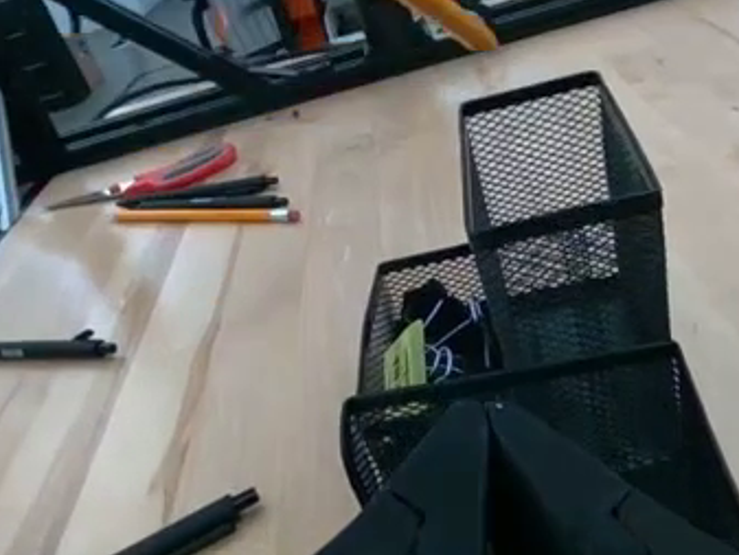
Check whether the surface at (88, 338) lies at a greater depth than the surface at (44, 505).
Yes.
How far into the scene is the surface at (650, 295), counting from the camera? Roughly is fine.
8 inches.
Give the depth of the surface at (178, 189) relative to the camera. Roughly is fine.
22 inches.
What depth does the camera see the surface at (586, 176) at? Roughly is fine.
11 inches.
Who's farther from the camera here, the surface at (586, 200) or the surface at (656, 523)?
The surface at (586, 200).
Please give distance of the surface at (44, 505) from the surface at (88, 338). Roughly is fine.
5 inches.
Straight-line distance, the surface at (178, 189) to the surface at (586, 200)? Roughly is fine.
15 inches.
